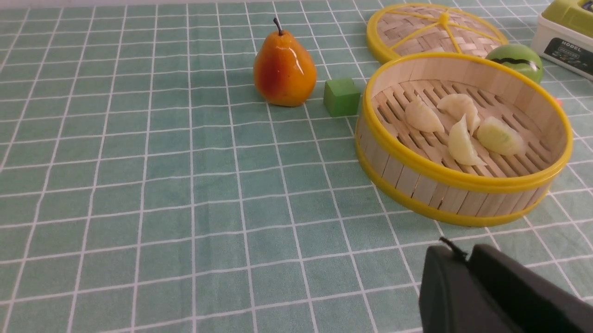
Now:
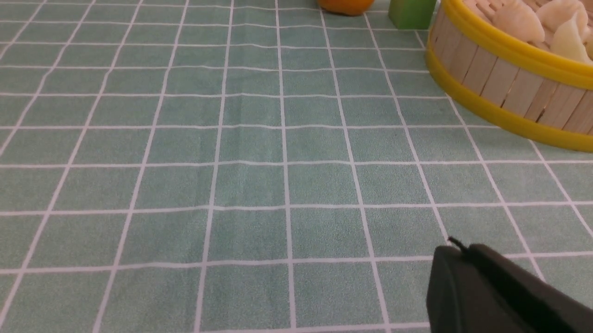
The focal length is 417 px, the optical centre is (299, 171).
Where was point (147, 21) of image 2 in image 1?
[117, 132]
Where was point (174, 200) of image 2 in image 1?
[165, 314]
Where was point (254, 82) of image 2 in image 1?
[217, 188]
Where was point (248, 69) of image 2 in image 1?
[210, 175]
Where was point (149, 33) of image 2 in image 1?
[121, 144]
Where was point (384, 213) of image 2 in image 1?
[327, 304]
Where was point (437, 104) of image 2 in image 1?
[365, 193]
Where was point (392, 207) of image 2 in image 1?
[332, 298]
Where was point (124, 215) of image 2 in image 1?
[128, 332]
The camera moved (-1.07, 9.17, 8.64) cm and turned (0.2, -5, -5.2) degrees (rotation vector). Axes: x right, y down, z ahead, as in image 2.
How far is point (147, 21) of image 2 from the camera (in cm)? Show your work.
Same point in image 1: (117, 132)
Lens distortion: small
Corrected for the turn = (117, 132) rotated by (-0.2, 5, 5.2) degrees = (163, 121)
Parallax in y = 121 - 21 = 100 px
Pixels from centre = 121 - 171 = -50 px
Depth = (focal length * move down - pixels from centre * move ahead) / parallax = (417 * 9.17 - (-50) * 8.64) / 100 = (3823.89 - (-432)) / 100 = 4255.89 / 100 = 42.6 cm
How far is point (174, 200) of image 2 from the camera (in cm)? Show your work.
Same point in image 1: (165, 314)
Lens distortion: small
Corrected for the turn = (165, 314) rotated by (-0.2, 5, 5.2) degrees = (192, 301)
Parallax in y = 301 - 200 = 101 px
Pixels from centre = 301 - 171 = 130 px
Depth = (focal length * move down - pixels from centre * move ahead) / parallax = (417 * 9.17 - 130 * 8.64) / 101 = (3823.89 - 1123.2) / 101 = 2700.69 / 101 = 26.7 cm
